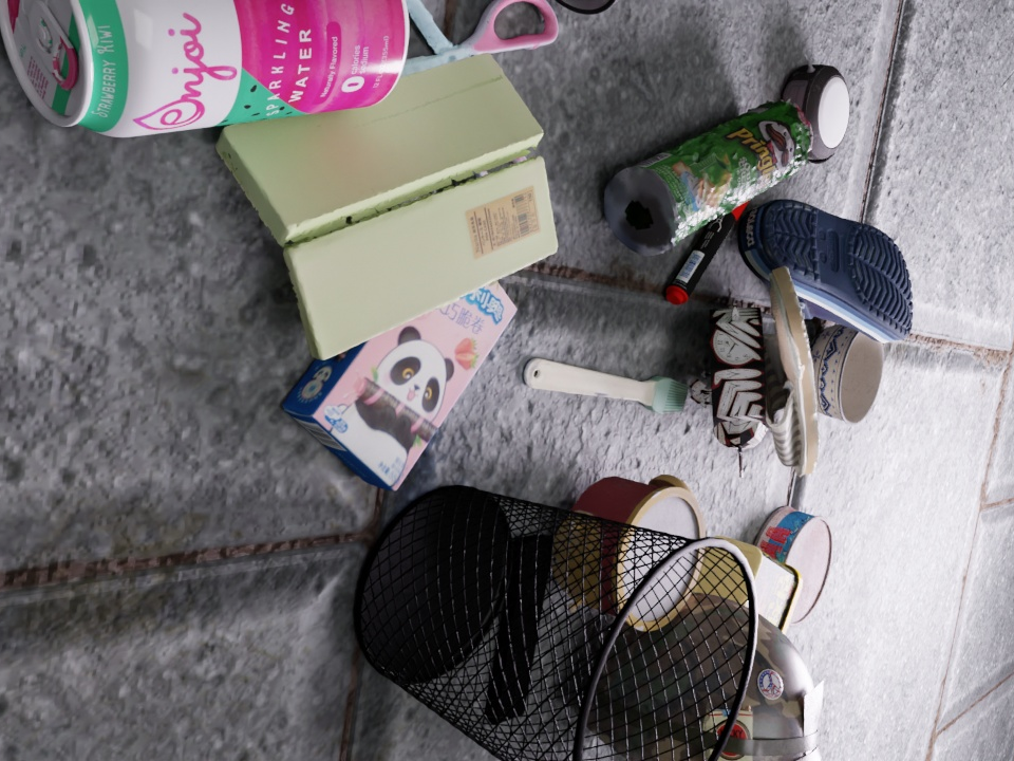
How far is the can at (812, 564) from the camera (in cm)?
111.5
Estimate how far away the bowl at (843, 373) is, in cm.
110.0
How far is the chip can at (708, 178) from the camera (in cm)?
81.2
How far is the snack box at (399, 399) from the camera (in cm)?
61.3
